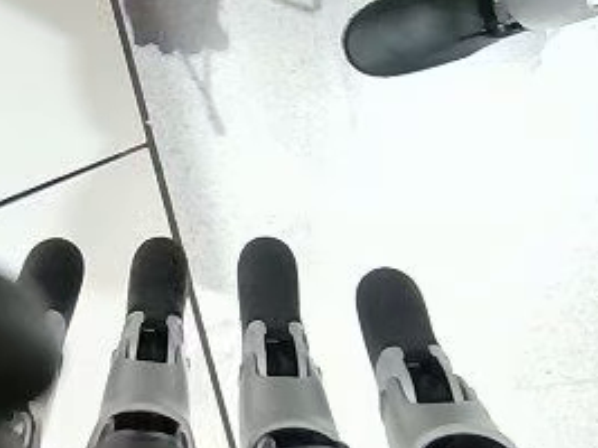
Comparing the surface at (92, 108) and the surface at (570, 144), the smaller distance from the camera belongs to the surface at (92, 108).
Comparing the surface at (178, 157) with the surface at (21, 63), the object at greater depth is the surface at (178, 157).
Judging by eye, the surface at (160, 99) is 626 mm from the camera.
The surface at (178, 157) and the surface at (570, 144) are 340 mm apart.
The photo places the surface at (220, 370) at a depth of 663 mm.
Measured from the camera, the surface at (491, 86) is 630 mm away.
